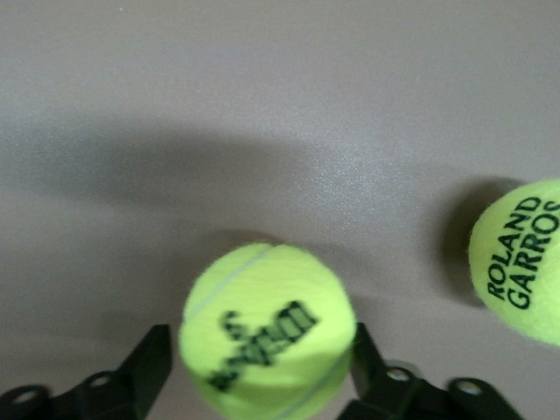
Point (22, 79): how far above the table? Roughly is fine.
0 mm
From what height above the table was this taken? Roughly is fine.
163 mm
